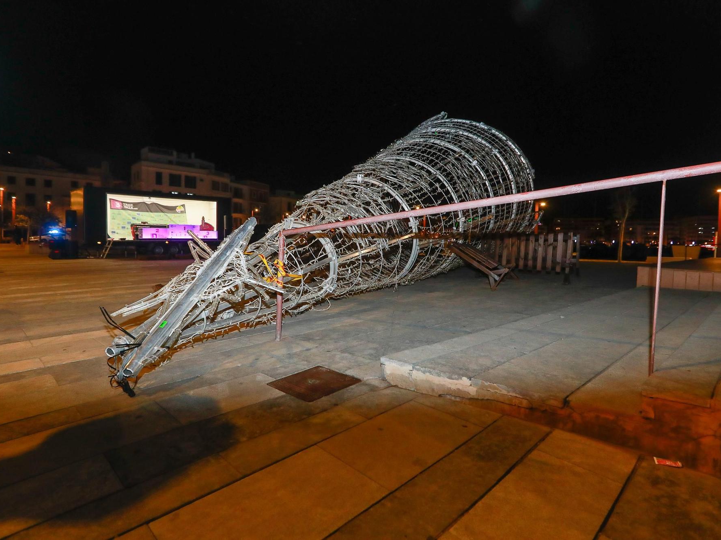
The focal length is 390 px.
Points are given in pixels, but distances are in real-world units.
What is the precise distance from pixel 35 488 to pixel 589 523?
321cm

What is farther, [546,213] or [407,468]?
[546,213]

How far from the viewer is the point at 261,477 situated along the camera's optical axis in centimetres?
250

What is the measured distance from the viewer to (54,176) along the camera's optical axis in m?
54.2

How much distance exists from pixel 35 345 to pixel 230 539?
5.23m

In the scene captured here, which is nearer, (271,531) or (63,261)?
(271,531)

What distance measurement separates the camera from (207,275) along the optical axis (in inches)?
177

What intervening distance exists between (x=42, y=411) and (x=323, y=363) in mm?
2631

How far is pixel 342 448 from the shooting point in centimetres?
280

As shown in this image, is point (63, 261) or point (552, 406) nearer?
point (552, 406)

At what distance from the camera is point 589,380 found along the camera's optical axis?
344 cm

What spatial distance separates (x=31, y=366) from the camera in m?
4.71

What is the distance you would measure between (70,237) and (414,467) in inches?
1134

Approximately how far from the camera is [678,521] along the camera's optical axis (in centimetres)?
205

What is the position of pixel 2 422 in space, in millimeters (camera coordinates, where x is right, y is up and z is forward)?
(-2955, -1260, 3311)

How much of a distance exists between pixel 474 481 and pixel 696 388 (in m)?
1.87

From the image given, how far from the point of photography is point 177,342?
5.23 meters

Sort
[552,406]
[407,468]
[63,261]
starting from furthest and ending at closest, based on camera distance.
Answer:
[63,261] > [552,406] > [407,468]

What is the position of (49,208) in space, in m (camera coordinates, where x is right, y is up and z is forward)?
(-40.76, 8.16, 52.49)

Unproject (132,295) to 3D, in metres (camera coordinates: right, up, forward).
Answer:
(-5.56, -0.61, 9.69)

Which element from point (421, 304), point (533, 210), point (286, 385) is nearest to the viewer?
point (286, 385)

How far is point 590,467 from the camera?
2.53 m

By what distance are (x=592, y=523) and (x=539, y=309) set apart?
5840 mm
